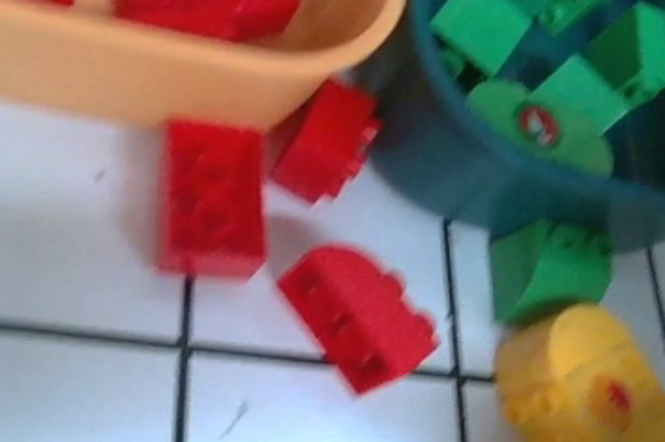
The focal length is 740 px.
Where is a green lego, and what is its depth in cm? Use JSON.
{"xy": [549, 265], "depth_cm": 25.8}
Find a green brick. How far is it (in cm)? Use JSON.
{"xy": [632, 49], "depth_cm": 31.2}
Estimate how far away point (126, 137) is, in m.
0.26
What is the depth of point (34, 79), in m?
0.23
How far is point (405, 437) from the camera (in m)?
0.25
